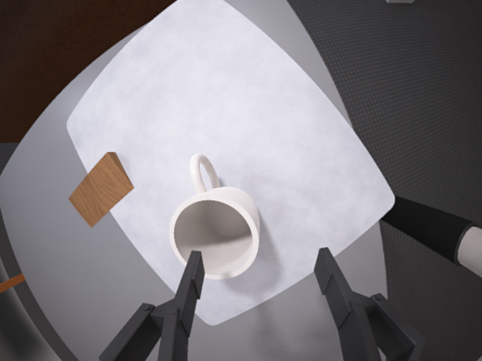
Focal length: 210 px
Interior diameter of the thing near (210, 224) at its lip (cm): 7.4
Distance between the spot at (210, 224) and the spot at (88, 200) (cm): 22.5
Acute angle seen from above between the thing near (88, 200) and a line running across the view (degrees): 34
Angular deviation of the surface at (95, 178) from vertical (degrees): 73
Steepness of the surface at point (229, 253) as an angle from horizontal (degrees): 87
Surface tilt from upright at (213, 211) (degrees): 90
